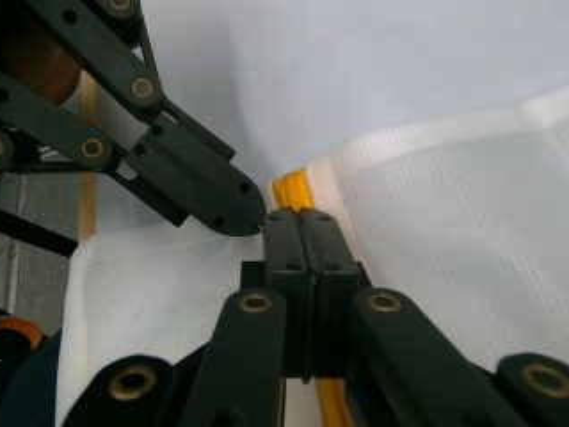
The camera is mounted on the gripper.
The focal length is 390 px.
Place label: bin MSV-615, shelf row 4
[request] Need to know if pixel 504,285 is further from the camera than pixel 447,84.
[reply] no
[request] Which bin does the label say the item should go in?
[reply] The item should go in bin MSV-615.
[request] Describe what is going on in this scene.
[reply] Two dark robot grippers with brass-colored joints meet at a piece of white mesh fabric lying on a pale surface. A yellow-orange strip runs through the fabric near where the gripper tips come together. A grey floor is partly visible at the left edge.
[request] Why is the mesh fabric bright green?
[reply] It isn't green; it's white.
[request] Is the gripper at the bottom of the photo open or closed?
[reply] Closed.
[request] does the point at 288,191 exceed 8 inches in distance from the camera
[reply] no
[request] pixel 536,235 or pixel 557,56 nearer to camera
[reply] That would be pixel 536,235.
